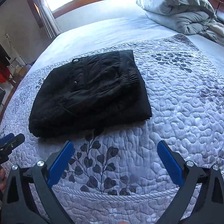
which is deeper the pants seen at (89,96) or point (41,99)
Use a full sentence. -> For the pants seen at (89,96) versus point (41,99), the deeper object is point (41,99).
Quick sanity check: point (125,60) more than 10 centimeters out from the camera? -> yes
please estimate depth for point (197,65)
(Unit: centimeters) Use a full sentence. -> The range from the camera to point (197,65) is 28.1 centimeters.
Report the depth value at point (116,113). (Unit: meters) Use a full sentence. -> From the lens, point (116,113) is about 0.212 meters away.
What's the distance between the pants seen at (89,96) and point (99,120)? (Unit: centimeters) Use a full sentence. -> The distance separating the pants seen at (89,96) and point (99,120) is roughly 5.2 centimeters.
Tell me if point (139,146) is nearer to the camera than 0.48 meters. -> yes
